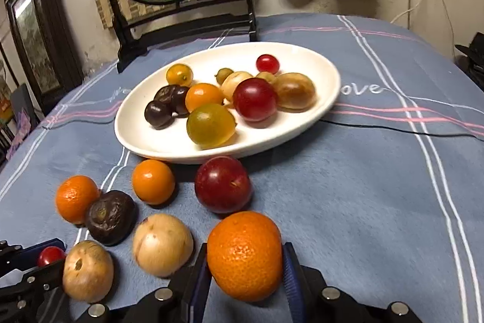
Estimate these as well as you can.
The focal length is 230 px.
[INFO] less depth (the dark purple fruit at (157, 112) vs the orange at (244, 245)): the orange
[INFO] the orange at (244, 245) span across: 3.4 cm
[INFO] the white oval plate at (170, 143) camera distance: 22.1 cm
